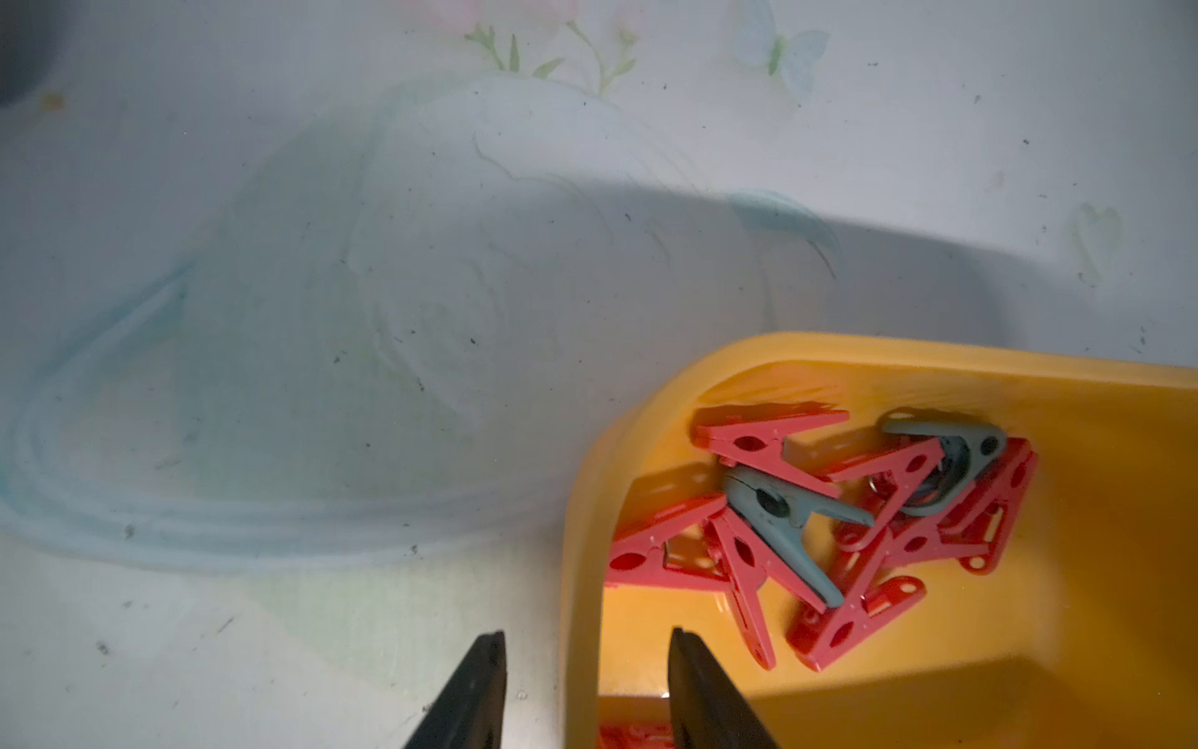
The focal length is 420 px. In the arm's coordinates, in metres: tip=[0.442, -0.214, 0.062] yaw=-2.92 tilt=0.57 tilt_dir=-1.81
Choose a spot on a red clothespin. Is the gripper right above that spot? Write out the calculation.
Red clothespin: pixel (750, 443)
Going straight down, the gripper lands at: (548, 564)
Error right in the image ≈ 0.064 m
Error up in the image ≈ 0.038 m
Image right, in the arm's axes = (cos(yaw), sin(yaw)) = (cos(-2.92), sin(-2.92)) = (-0.976, -0.220)
Image up, in the arm's axes = (-sin(yaw), cos(yaw)) = (0.220, -0.976)
Move = error right × image right + error up × image up = 0.064 × (-0.976, -0.220) + 0.038 × (0.220, -0.976) = (-0.054, -0.051) m
Goal = tip + move = (0.442, -0.214) + (-0.054, -0.051) = (0.388, -0.265) m
Distance to move = √((-0.054)² + (-0.051)²) = 0.074 m
Lined up (within 0.02 m)? 0.074 ≥ 0.02, so no
